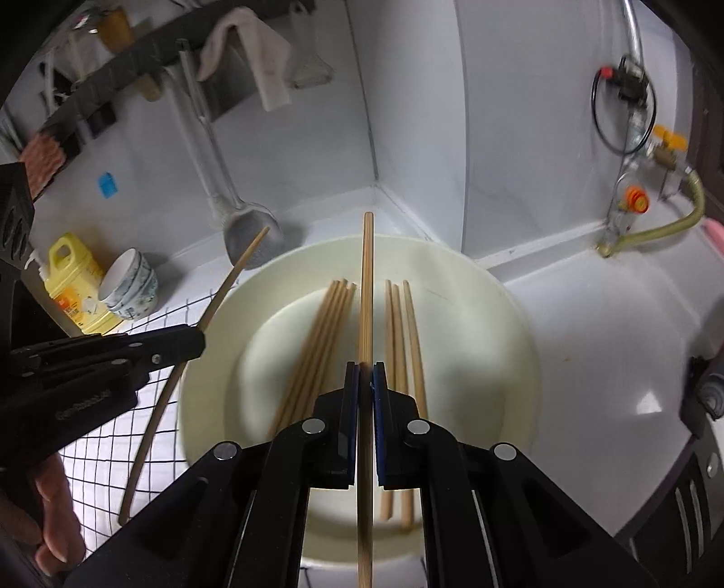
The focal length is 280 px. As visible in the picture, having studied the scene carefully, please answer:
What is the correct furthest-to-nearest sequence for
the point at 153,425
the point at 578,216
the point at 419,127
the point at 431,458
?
the point at 578,216, the point at 419,127, the point at 153,425, the point at 431,458

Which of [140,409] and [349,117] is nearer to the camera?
[140,409]

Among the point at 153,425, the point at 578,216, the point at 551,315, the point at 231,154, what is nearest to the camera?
the point at 153,425

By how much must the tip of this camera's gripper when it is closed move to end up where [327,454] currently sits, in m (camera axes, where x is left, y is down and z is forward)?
(0.011, 0.003, -0.062)

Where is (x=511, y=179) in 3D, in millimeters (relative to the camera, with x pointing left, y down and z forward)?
(-147, -128, 227)

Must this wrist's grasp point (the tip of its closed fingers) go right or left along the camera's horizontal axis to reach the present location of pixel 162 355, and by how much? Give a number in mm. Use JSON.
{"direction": "left", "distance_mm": 103}

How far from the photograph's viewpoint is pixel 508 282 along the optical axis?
1.026 ft

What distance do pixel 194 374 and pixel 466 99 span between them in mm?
327

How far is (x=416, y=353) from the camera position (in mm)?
245

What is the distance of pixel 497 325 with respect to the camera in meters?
0.22

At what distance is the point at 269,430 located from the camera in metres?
0.22

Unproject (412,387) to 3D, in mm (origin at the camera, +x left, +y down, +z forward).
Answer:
(-42, 67, 226)

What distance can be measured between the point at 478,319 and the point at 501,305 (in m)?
0.04

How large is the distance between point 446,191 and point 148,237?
499 mm

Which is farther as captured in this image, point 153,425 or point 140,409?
point 140,409

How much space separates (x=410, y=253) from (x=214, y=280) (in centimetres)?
32.9

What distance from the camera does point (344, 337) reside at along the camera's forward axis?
0.27 metres

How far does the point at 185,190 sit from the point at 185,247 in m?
0.12

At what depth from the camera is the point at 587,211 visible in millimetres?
295

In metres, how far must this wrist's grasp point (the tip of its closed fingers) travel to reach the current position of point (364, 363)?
0.01

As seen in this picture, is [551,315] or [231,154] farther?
[231,154]

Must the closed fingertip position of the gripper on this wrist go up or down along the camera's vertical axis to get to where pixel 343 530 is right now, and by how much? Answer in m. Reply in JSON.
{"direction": "down", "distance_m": 0.125}

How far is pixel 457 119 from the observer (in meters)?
0.19

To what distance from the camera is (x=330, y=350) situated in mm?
260

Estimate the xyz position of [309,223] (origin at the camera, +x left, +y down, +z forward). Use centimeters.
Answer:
(9.6, -15.0, 47.3)

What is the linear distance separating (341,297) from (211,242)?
0.998 ft

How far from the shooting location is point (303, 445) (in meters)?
0.07
